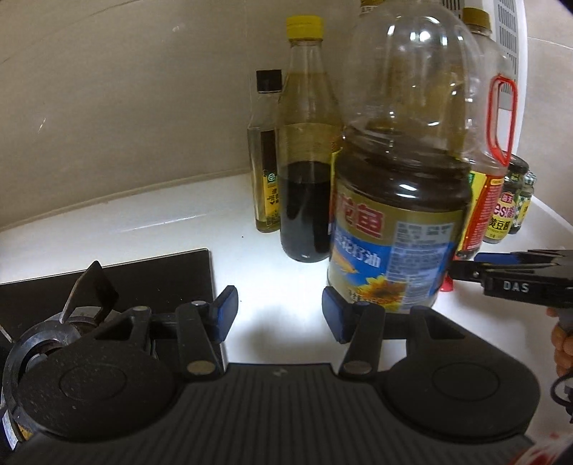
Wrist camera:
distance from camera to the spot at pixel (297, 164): 233 millimetres
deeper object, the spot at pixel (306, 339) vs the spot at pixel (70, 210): the spot at pixel (70, 210)
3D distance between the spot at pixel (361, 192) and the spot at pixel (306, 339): 134 millimetres
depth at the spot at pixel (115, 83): 255 millimetres
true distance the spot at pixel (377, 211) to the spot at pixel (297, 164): 102 millimetres
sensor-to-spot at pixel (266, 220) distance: 332 millimetres
